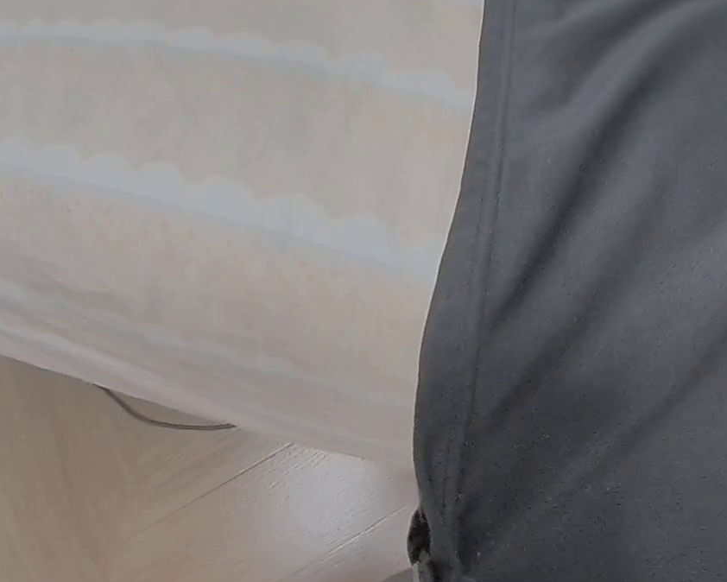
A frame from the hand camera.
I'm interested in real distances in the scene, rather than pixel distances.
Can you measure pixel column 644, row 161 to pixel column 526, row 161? 2.3 inches
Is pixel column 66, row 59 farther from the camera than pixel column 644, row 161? yes
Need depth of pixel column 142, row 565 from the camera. 19.6 inches
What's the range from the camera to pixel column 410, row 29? 7.8 inches
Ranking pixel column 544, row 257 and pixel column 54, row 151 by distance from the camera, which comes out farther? pixel column 54, row 151
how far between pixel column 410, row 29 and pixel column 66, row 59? 6.8 inches
